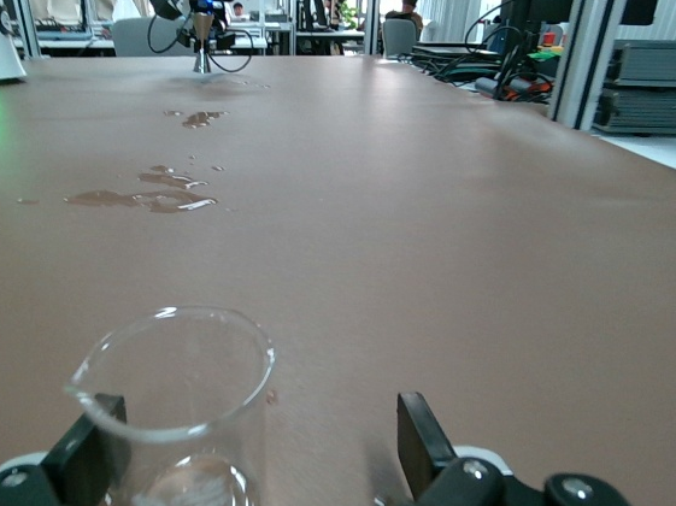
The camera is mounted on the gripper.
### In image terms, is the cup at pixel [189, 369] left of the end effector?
yes

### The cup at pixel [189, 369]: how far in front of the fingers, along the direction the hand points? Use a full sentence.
Along the gripper's pointing direction, the cup at pixel [189, 369] lies ahead of the fingertips by 0.016 meters.

